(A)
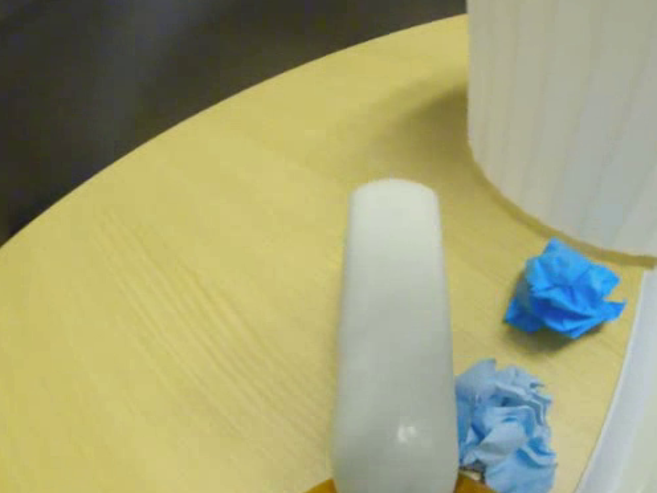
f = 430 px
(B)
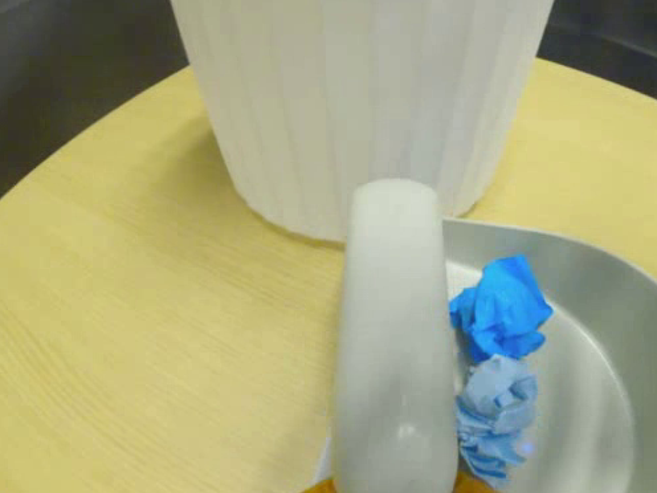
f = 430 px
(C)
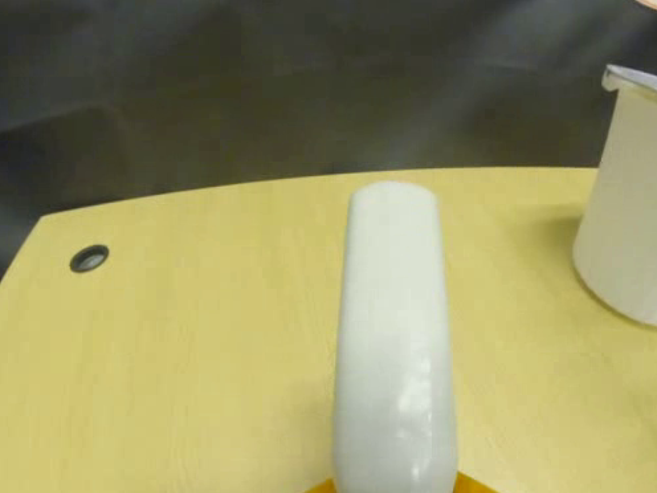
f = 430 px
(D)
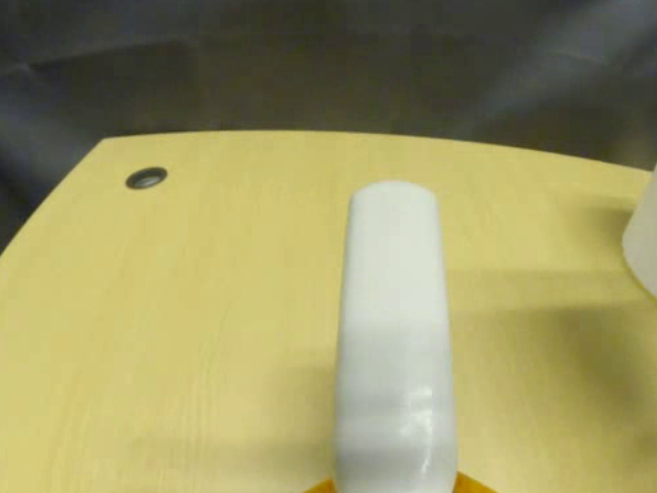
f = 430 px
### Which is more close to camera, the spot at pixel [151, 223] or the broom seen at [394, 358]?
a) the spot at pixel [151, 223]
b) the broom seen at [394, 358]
b

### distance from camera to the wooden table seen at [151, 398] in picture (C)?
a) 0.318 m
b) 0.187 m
a

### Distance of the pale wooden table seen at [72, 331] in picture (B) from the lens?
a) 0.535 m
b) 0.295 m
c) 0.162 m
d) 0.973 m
b

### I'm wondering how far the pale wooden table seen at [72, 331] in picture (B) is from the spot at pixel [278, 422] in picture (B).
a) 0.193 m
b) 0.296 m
a

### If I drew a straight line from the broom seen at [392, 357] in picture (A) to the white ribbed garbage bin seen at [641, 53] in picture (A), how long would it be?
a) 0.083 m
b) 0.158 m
b

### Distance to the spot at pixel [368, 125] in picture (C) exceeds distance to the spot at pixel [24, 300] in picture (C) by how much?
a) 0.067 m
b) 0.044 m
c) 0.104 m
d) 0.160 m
d

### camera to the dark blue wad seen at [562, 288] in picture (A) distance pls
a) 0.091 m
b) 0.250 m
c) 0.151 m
c

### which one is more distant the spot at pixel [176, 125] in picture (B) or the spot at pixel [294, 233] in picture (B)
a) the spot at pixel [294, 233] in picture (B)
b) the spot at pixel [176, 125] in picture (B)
b

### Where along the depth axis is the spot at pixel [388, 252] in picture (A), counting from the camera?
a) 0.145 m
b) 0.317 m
a

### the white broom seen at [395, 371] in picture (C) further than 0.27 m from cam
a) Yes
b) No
b

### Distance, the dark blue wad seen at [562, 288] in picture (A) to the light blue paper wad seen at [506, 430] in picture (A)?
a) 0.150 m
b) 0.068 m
b

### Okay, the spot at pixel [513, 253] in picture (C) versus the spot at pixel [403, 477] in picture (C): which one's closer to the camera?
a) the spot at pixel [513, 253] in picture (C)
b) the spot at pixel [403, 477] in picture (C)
b

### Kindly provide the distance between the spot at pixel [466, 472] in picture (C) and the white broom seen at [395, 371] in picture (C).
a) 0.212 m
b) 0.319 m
a

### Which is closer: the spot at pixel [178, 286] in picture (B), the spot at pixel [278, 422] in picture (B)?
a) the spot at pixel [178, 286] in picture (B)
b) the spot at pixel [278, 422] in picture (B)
b

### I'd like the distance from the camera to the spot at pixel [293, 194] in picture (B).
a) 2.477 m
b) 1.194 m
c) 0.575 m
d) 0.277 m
d

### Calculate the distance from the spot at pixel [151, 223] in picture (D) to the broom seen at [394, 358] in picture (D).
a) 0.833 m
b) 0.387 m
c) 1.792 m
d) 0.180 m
b

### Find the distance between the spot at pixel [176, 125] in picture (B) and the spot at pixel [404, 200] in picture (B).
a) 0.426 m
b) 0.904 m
a

